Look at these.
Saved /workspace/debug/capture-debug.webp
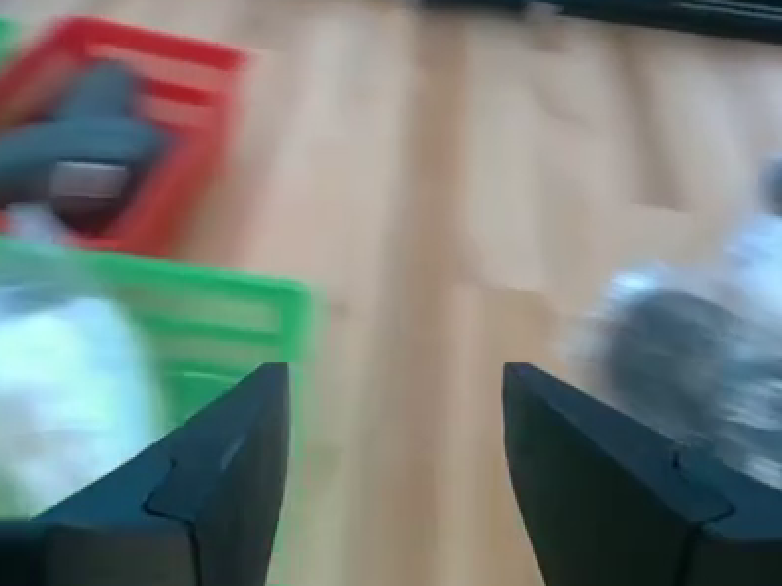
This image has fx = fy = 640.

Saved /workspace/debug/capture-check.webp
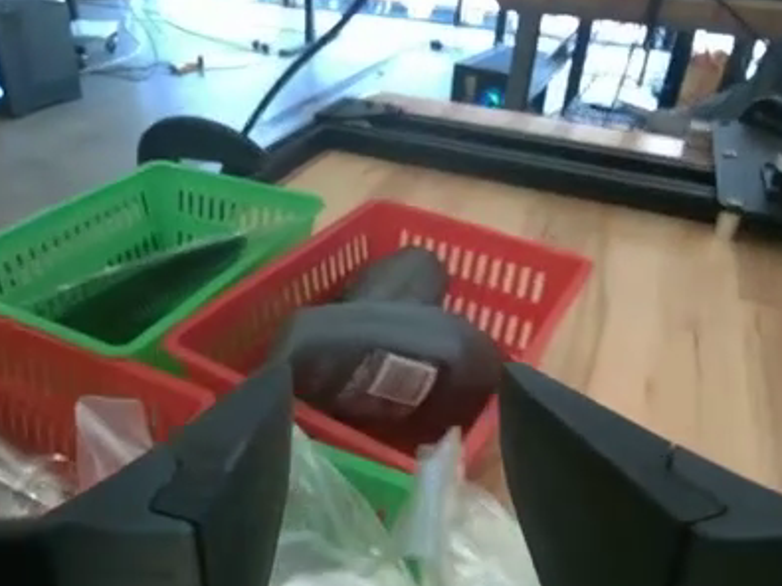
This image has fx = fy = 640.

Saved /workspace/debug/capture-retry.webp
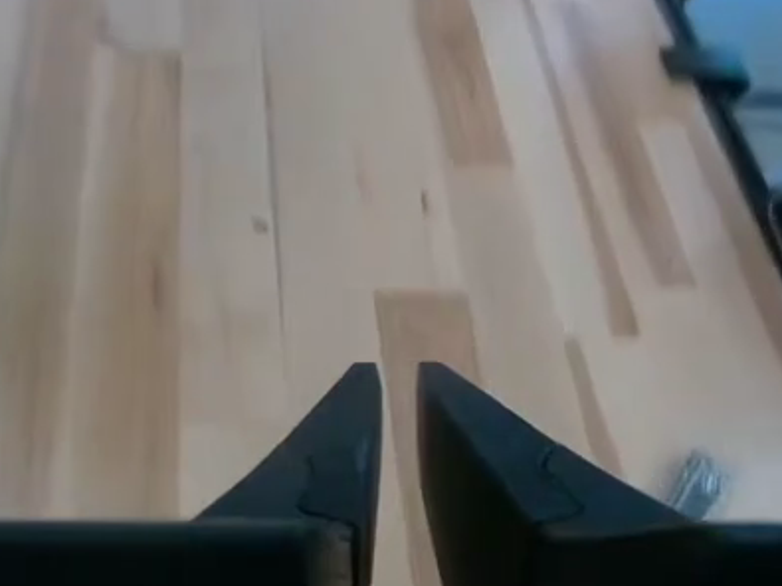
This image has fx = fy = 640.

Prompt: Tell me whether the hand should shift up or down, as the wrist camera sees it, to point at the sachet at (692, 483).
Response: Down.

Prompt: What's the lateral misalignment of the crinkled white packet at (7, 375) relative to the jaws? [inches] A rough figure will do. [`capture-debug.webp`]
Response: 4 in to the left.

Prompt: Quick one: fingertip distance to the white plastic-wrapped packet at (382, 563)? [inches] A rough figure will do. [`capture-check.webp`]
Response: 3 in.

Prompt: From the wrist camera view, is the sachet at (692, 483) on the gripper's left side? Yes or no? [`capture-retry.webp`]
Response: No.

